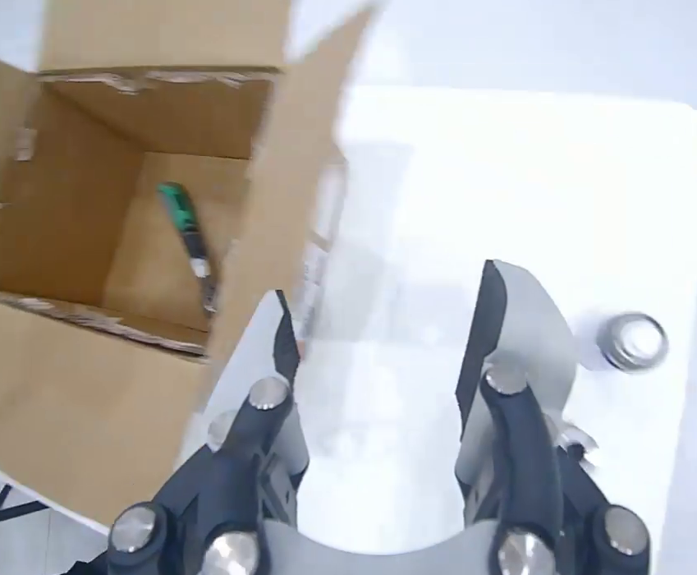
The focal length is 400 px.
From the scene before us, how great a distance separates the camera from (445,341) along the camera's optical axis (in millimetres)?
401

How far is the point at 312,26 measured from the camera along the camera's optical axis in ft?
4.336

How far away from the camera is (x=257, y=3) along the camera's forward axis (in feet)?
1.099

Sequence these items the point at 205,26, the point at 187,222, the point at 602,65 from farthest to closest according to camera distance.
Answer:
the point at 602,65, the point at 187,222, the point at 205,26

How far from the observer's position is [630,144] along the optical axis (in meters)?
0.372

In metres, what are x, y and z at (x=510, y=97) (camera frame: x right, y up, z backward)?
(0.176, 0.210, -0.421)

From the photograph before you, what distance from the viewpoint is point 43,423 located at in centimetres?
33.3

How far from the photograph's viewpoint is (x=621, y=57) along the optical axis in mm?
973

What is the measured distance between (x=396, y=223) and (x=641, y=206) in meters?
0.253

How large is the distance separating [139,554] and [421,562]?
0.155ft

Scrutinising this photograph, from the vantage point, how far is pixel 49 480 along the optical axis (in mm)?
318

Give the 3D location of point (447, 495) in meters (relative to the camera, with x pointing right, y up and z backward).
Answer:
(0.090, -0.202, -0.377)

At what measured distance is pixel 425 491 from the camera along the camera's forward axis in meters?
0.384

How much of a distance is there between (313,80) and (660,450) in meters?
0.427

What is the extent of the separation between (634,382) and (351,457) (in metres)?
0.282

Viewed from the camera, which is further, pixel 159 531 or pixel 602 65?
pixel 602 65

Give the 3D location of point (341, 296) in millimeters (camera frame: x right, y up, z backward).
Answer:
(-14, -16, -446)

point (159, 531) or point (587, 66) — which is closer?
point (159, 531)

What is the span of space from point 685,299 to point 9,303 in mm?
632

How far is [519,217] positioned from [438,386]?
19.3cm

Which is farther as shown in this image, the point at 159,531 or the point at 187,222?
the point at 187,222

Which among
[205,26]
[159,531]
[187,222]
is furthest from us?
[187,222]

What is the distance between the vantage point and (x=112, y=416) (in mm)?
315
